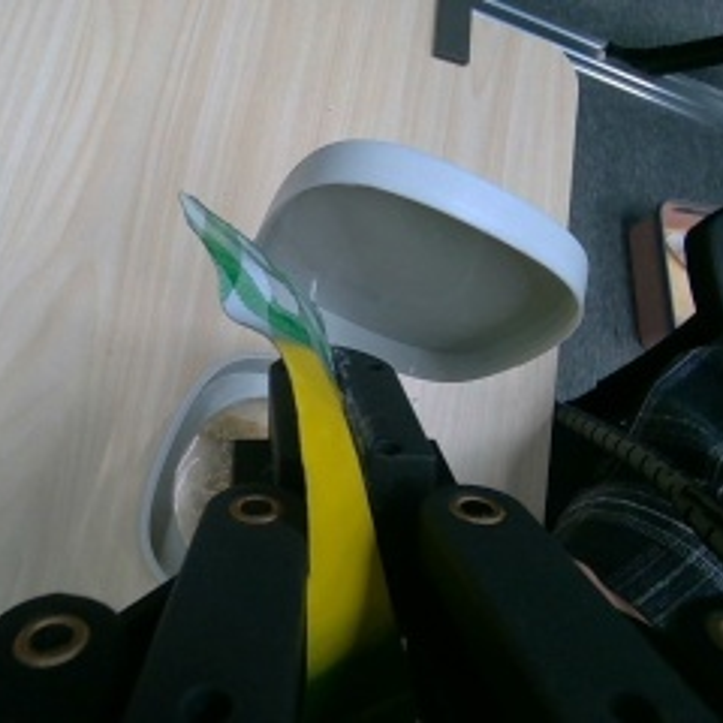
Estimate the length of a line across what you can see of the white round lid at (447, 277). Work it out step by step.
Actual span ≈ 7.2 cm
Edges: (276, 202), (568, 331)
Span in pixels = √((568 - 276)² + (331 - 202)²) = 319 px
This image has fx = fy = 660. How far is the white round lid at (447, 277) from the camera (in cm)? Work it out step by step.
Depth = focal length × actual span / span in pixels = 660 × 7.2 / 319 = 14.9 cm
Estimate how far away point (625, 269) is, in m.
1.204
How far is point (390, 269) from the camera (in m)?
0.167
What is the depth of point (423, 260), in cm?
15.7
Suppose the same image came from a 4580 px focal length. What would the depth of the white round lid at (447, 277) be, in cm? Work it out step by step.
Depth = focal length × actual span / span in pixels = 4580 × 7.2 / 319 = 103.4 cm
